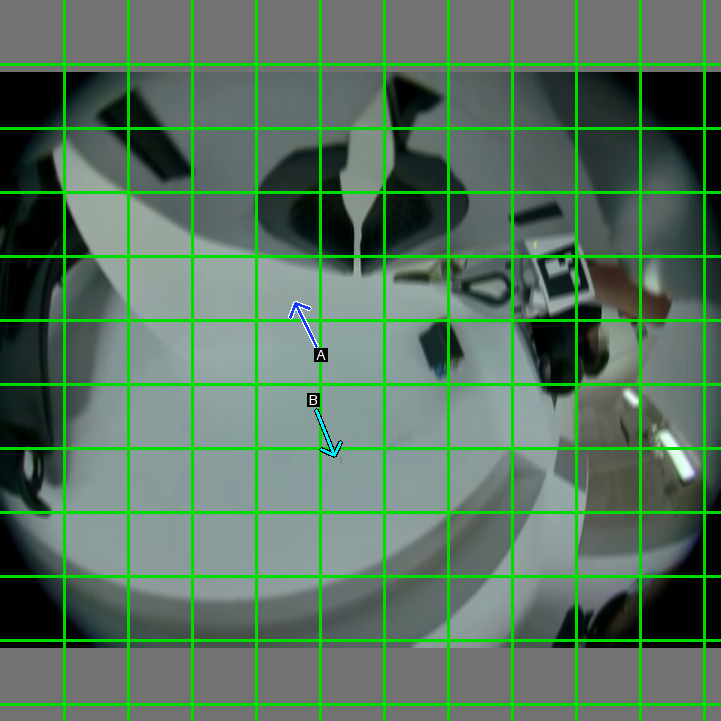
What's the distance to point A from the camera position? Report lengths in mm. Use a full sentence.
From the viewpoint of this photo, point A is 274 mm away.
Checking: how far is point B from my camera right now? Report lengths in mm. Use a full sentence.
The distance between the lens and point B is 326 mm.
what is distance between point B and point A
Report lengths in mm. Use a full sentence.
The direct distance between point B and point A works out to 307 mm.
